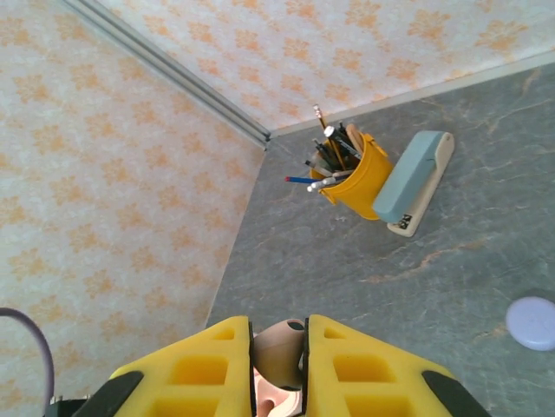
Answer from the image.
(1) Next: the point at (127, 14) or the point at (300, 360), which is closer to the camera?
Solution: the point at (300, 360)
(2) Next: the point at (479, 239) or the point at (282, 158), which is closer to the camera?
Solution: the point at (479, 239)
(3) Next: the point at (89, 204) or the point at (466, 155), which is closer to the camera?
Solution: the point at (466, 155)
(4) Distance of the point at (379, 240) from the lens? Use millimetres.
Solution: 505 mm
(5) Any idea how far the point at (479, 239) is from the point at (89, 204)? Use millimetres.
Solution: 662 mm
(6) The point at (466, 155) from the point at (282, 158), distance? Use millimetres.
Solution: 413 mm
